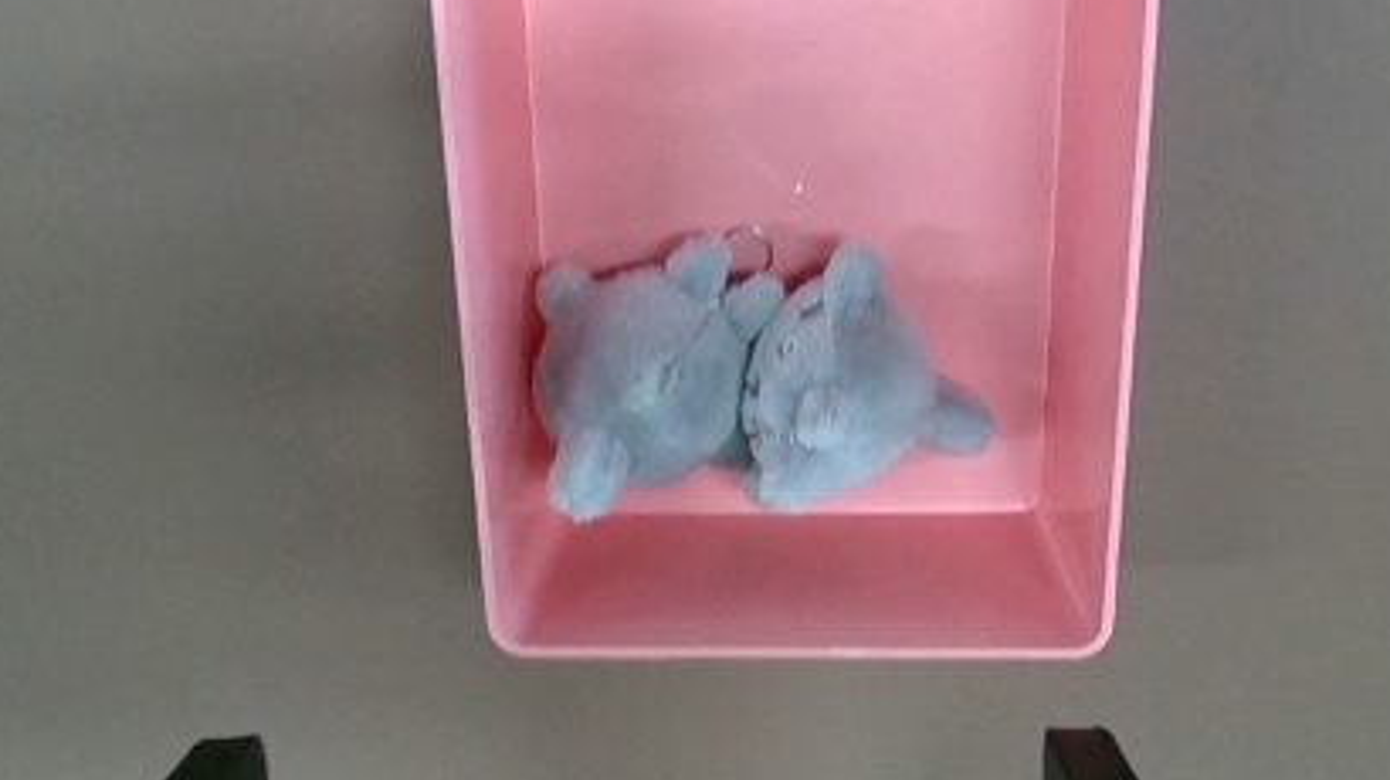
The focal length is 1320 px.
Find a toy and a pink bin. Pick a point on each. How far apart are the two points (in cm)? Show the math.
Toy: at (744, 384), depth ≈ 53.4 cm
Pink bin: at (791, 1), depth ≈ 52.9 cm
Difference in the image plane ≈ 15.6 cm
Depth difference = 53.4 - 52.9 = 0.5 cm
Distance = √(difference in the image plane² + depth difference²) = √(15.6² + 0.5²) = 15.6 cm
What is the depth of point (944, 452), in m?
0.59
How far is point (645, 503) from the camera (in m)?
0.60
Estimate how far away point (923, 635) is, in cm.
51.6
